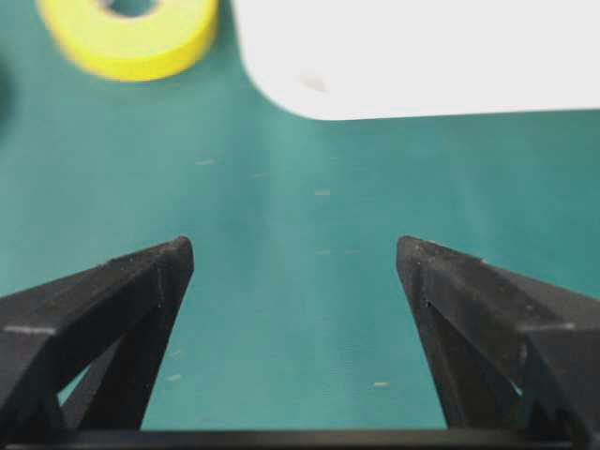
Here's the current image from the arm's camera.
Could you work out the distance between point (280, 101) and point (413, 139) in mm?
Answer: 79 mm
Q: distance between point (71, 87) and point (136, 357) in mm?
Answer: 192 mm
Estimate how far from the lens point (136, 357) is. [mm]
Answer: 127 mm
What's the depth of point (467, 186) in this frame in mm?
Answer: 289 mm
If you measured from the camera, would point (462, 138) or point (280, 101) be closer?
Answer: point (280, 101)
